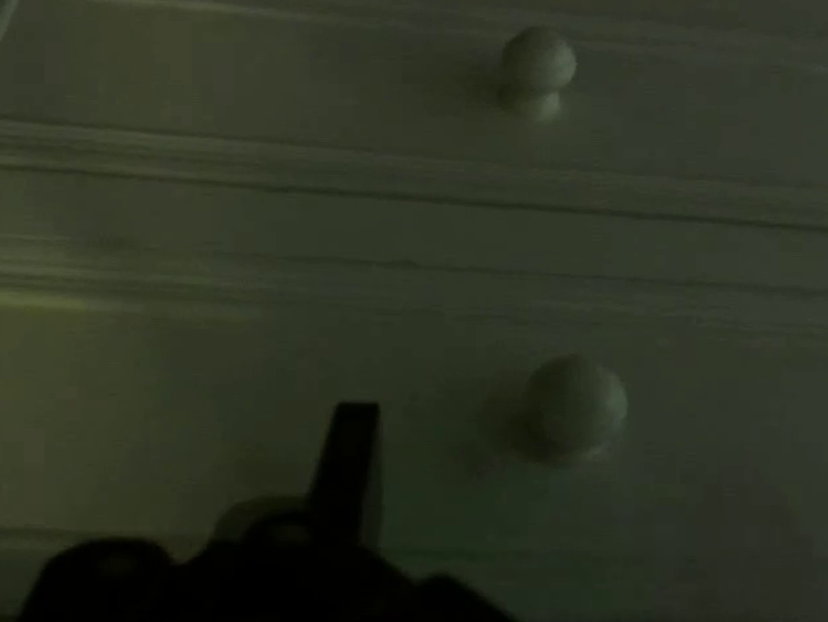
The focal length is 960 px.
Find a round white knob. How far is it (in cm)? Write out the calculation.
Position in the image: (540, 65)
Edges: (538, 28), (538, 117)
Size in the image = 117 - 28 = 89 px
Real size ≈ 2.2 cm
Distance from the camera = focal length × real size / size in the image = 960 × 2.2 / 89 = 23.7 cm
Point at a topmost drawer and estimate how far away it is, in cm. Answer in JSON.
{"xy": [96, 71], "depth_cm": 23.6}
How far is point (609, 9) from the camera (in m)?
0.28
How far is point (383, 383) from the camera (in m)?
0.19
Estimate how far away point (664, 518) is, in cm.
17.7
